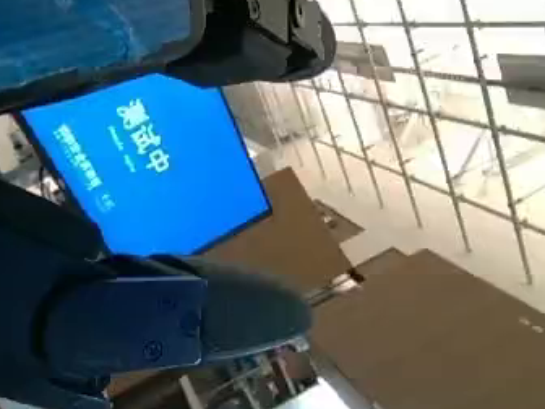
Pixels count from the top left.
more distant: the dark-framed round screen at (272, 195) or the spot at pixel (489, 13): Dark-framed round screen not found.
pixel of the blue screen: (150, 166)
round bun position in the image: Not in view.
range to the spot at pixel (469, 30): 11.4 feet.
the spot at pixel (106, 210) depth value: 4.0 feet.
